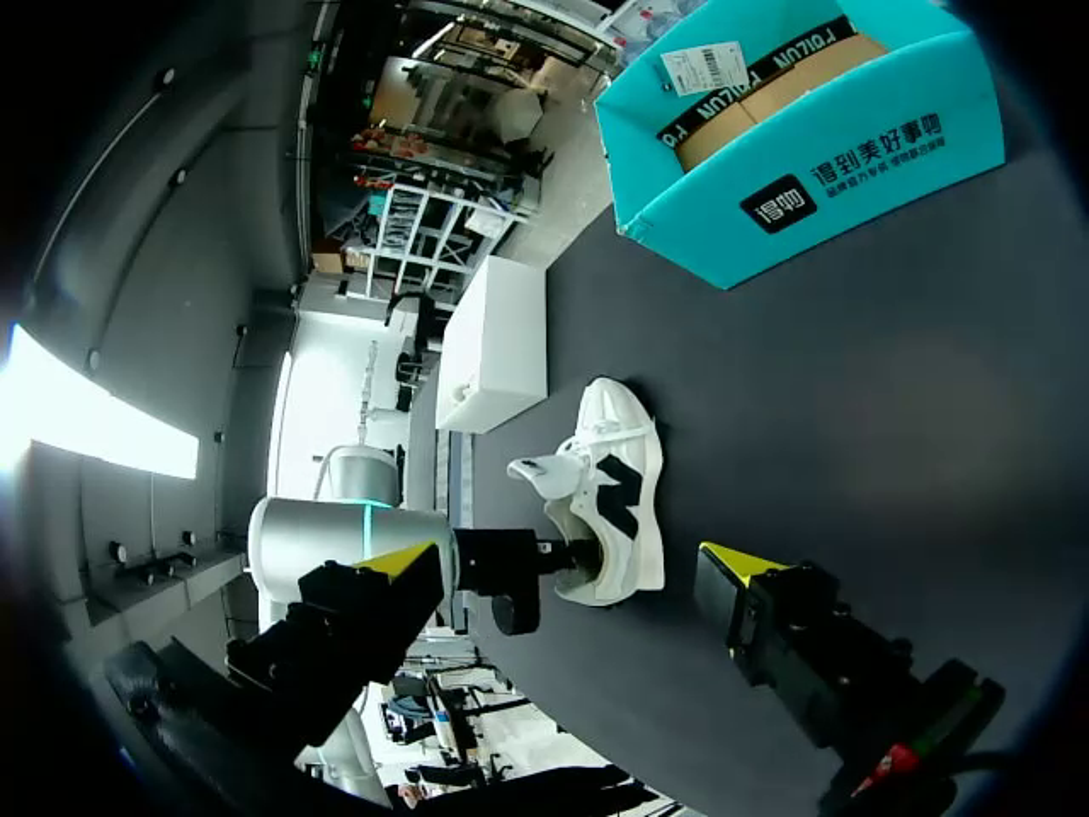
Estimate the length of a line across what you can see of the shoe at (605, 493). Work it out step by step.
Physical span ≈ 14.5 cm
Endpoints: (549, 517), (661, 470)
Span in pixels = sqrt((661 - 549)^2 + (517 - 470)^2) = 121 px
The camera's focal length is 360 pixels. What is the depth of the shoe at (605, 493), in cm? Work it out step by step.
Distance = focal length * physical span / span in pixels = 360 * 14.5 / 121 = 43.1 cm
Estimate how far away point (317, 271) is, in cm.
410.0
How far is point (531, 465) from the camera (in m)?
0.380
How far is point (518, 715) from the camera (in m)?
2.327
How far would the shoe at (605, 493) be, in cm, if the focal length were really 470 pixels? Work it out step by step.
Distance = focal length * physical span / span in pixels = 470 * 14.5 / 121 = 56.3 cm
